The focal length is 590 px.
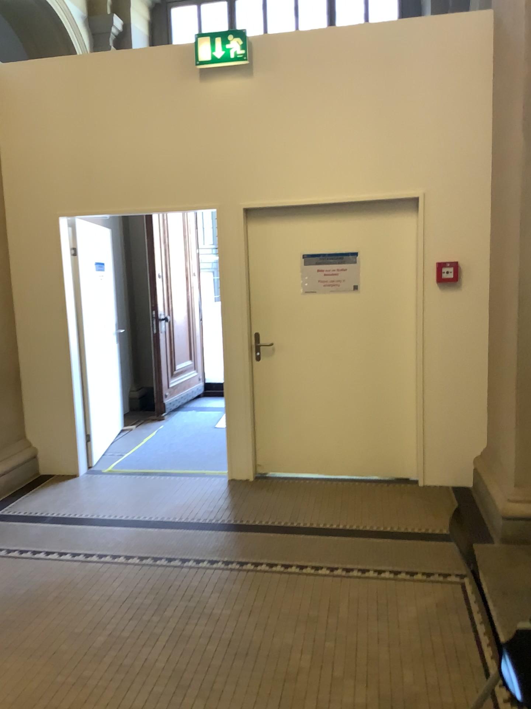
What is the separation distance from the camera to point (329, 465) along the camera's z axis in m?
4.39

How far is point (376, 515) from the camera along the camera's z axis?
3674 mm

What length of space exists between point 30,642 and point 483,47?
13.7ft

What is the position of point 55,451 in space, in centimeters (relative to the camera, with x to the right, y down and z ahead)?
(-165, 82, 463)

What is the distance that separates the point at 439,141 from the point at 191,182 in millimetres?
1713

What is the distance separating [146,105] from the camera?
13.7 ft

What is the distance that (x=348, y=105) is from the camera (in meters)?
3.92

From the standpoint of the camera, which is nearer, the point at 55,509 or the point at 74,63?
the point at 55,509

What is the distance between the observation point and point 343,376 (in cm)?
428

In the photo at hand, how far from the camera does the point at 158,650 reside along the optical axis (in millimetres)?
2416

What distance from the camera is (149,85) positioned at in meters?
4.15

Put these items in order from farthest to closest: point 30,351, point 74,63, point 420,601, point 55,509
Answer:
1. point 30,351
2. point 74,63
3. point 55,509
4. point 420,601

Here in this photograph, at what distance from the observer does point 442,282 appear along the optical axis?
3.95 metres

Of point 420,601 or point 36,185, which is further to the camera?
point 36,185

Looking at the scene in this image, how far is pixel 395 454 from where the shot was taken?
4285mm

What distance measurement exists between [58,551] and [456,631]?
2157 mm

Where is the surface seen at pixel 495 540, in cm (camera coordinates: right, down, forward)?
(129, 108, 327)

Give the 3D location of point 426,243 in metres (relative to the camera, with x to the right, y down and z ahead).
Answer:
(1.09, -0.69, 3.94)

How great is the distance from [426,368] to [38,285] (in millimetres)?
2942

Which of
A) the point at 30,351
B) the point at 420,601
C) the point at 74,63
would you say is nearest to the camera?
the point at 420,601

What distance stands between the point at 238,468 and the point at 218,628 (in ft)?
6.06

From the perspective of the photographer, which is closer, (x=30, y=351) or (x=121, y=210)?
(x=121, y=210)

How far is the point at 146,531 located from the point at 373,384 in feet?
6.11
